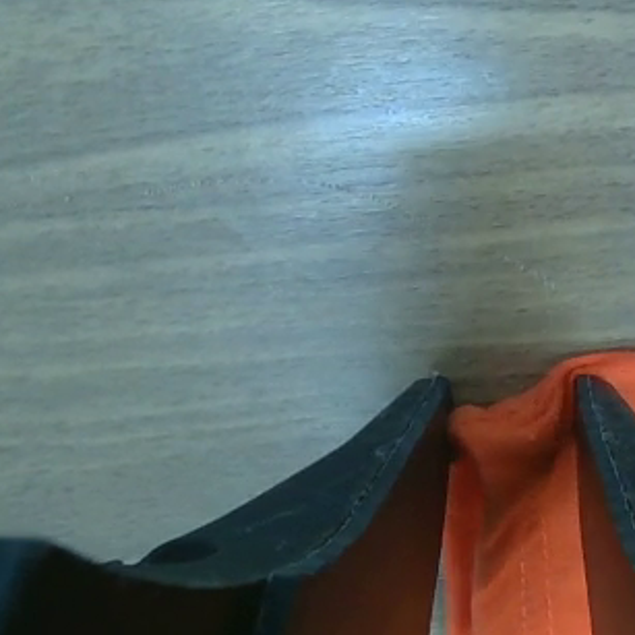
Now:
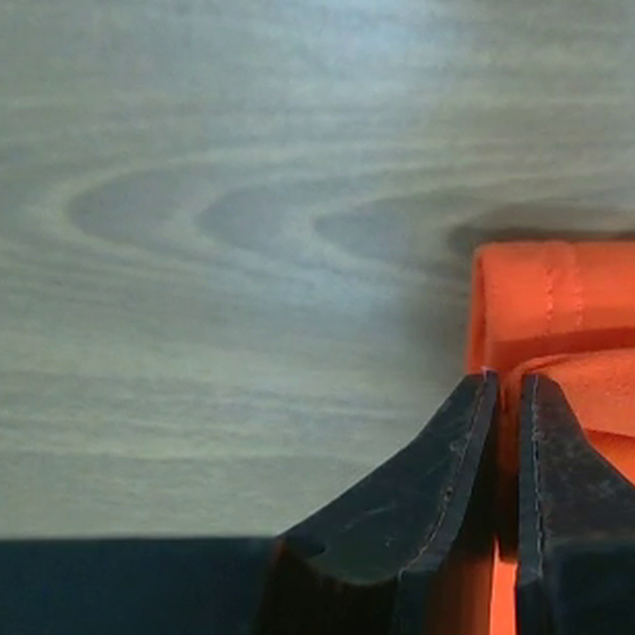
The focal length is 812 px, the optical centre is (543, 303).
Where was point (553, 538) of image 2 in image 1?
on the gripper
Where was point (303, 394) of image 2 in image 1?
out of view
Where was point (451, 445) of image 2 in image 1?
on the gripper
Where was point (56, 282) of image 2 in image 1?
out of view
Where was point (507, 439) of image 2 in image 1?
on the gripper
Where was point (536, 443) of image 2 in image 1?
on the gripper
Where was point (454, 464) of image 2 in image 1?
on the gripper
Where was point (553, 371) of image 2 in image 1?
moved
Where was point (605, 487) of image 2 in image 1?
on the gripper
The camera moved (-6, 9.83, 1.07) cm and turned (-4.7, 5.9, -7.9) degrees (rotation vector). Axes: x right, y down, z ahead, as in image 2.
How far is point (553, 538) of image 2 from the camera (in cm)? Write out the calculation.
In image 1: it moves with the camera, so can't triangulate
Depth: about 7.5 cm
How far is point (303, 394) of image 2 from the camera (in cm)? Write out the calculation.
In image 1: out of view, so can't triangulate
Depth: about 18.1 cm
